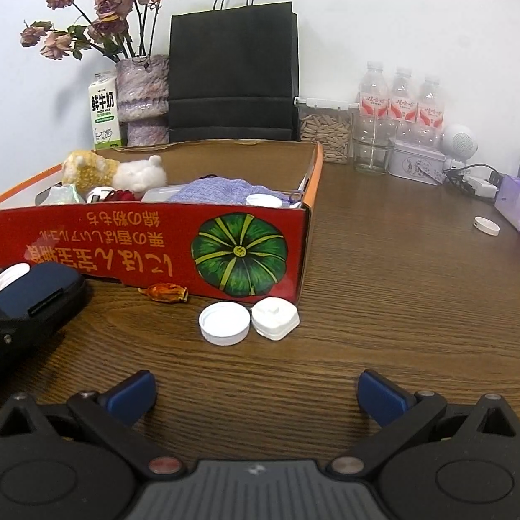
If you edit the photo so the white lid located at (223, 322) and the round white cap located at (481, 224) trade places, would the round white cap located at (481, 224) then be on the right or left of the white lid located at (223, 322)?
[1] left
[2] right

1

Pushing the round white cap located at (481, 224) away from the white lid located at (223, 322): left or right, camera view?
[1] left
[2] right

2

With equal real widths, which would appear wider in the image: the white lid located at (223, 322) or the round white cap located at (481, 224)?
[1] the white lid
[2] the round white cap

1

